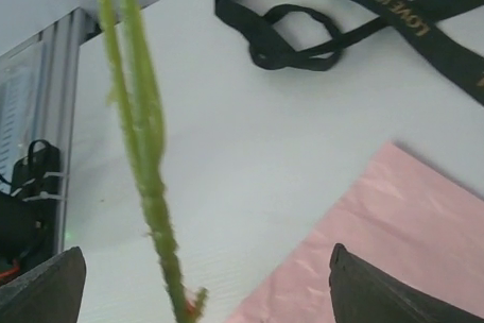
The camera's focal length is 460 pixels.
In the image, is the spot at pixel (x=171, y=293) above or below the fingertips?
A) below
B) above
A
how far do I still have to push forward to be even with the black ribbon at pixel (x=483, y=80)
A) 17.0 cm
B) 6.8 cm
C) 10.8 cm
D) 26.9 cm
A
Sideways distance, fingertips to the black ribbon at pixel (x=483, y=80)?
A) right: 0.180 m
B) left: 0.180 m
A
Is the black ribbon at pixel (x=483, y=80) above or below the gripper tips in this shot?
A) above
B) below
A
